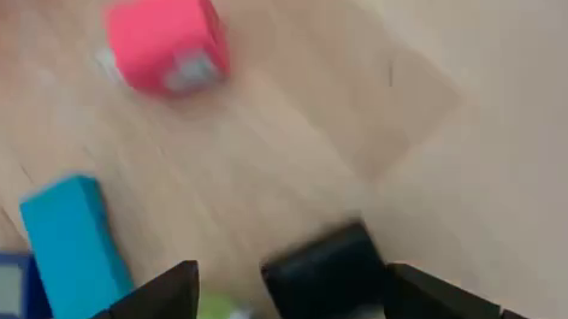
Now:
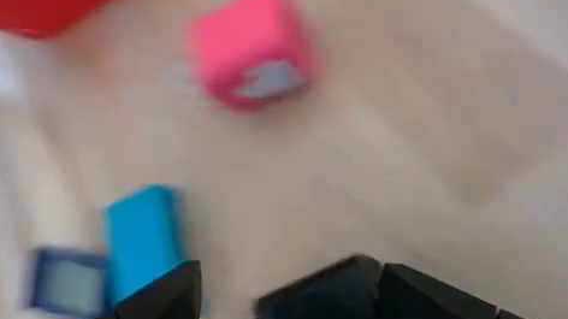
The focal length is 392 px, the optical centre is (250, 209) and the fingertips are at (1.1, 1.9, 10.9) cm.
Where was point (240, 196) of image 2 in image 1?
[166, 184]
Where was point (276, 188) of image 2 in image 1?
[202, 175]
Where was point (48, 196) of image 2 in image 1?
out of view
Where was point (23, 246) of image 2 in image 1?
out of view
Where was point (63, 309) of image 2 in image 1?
out of view
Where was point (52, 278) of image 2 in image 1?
out of view
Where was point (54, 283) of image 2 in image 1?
out of view
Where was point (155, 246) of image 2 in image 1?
[84, 237]
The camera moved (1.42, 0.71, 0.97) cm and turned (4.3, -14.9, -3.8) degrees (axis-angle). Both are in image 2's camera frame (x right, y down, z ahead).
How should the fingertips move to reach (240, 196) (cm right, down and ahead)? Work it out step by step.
In image 1: (166, 184)
Lens distortion: small
Corrected for the turn = (166, 184) rotated by (-4.3, 14.9, 3.8) degrees = (270, 212)
Parallax in x = 270 - 240 = 30 px
Pixels from centre = 270 - 250 = 20 px
Depth = (focal length * move right - pixels from centre * move ahead) / parallax = (392 * 1.42 - 20 * 0.97) / 30 = (556.64 - 19.4) / 30 = 537.24 / 30 = 17.9 cm
Right of the camera = (x - centre x) * depth / focal length = (240 - 250) * 17.9 / 392 = -0.5 cm
Down from the camera = (y - centre y) * depth / focal length = (196 - 209) * 17.9 / 392 = -0.6 cm
Offset = (right, down, depth) - fingertips = (-0.5, -0.6, 17.9) - (1.1, 1.9, 10.9) = (-1.6, -2.5, 7.0) cm
Between the fingers? no
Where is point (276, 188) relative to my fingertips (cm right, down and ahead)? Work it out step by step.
In image 1: (202, 175)
Lens distortion: small
Corrected for the turn = (202, 175) rotated by (-4.3, 14.9, 3.8) degrees = (306, 205)
Parallax in x = 306 - 276 = 30 px
Pixels from centre = 306 - 250 = 56 px
Depth = (focal length * move right - pixels from centre * move ahead) / parallax = (392 * 1.42 - 56 * 0.97) / 30 = (556.64 - 54.32) / 30 = 502.32 / 30 = 16.7 cm
Right of the camera = (x - centre x) * depth / focal length = (276 - 250) * 16.7 / 392 = 1.1 cm
Down from the camera = (y - centre y) * depth / focal length = (188 - 209) * 16.7 / 392 = -0.9 cm
Offset = (right, down, depth) - fingertips = (1.1, -0.9, 16.7) - (1.1, 1.9, 10.9) = (0.0, -2.8, 5.8) cm
Between the fingers? no
